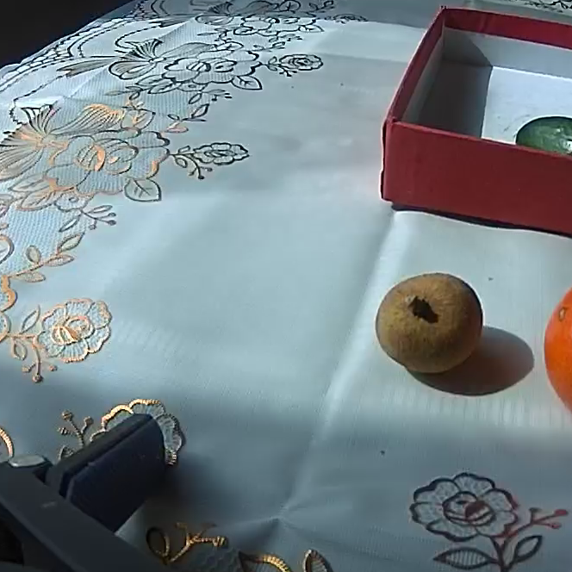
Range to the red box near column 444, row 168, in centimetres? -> 23.2
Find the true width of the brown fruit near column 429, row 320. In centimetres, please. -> 2.9
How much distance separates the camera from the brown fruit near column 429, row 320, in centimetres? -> 16.8
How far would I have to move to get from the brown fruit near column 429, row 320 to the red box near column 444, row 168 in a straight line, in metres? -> 0.082
